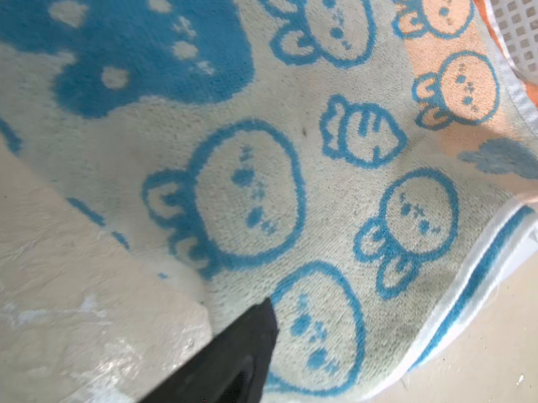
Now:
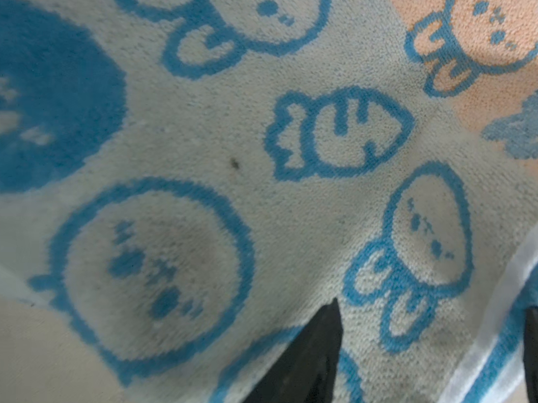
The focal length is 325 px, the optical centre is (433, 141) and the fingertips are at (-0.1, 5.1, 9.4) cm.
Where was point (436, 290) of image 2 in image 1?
[420, 256]
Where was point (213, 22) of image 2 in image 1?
[305, 30]
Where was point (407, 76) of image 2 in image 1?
[408, 109]
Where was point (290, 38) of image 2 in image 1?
[346, 58]
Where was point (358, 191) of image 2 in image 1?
[367, 180]
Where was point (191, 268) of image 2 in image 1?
[272, 196]
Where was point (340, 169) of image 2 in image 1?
[358, 159]
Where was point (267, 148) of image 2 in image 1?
[320, 128]
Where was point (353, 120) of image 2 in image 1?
[370, 128]
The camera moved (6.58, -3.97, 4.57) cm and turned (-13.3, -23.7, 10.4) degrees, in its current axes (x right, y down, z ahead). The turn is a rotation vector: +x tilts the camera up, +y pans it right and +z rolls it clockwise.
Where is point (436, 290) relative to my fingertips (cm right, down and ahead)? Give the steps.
Same point in image 1: (420, 256)
Lens distortion: small
Without the rotation = (420, 256) rotated by (13.3, 23.7, -10.4) degrees = (573, 169)
Shift in x = 573 - 436 = 137 px
Pixels from centre = 573 - 433 = 140 px
Depth = (focal length * move right - pixels from centre * move ahead) / shift = (325 * 6.58 - 140 * 4.57) / 137 = (2138.5 - 639.8) / 137 = 1498.7 / 137 = 10.9 cm
Right of the camera: about 0.1 cm
Down from the camera: about 4.7 cm
Offset = (right, down, depth) - fingertips = (0.1, 4.7, 10.9) - (-0.1, 5.1, 9.4) = (0.2, -0.4, 1.5) cm
Between the fingers? no
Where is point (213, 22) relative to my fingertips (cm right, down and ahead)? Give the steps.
Same point in image 1: (305, 30)
Lens distortion: small
Without the rotation = (305, 30) rotated by (13.3, 23.7, -10.4) degrees = (415, -35)
Shift in x = 415 - 213 = 202 px
Pixels from centre = 415 - 433 = -18 px
Depth = (focal length * move right - pixels from centre * move ahead) / shift = (325 * 6.58 - (-18) * 4.57) / 202 = (2138.5 - (-82.26)) / 202 = 2220.76 / 202 = 11.0 cm
Right of the camera: about -7.4 cm
Down from the camera: about -3.7 cm
Offset = (right, down, depth) - fingertips = (-7.4, -3.7, 11.0) - (-0.1, 5.1, 9.4) = (-7.3, -8.8, 1.6) cm
Between the fingers? no
